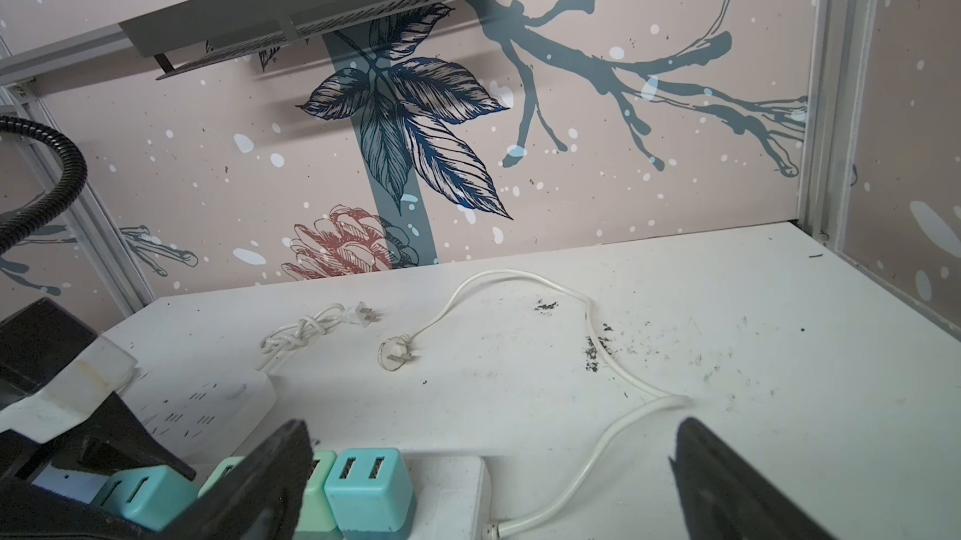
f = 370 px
In image pixel coordinates, with x growing rightward, does the teal plug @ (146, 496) have a larger x value than the white power strip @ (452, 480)?
[A] yes
[B] no
B
If someone blew on the teal plug from the side facing away from the middle of the photo, which way would it drift in the image, right or left?
[A] left
[B] right
B
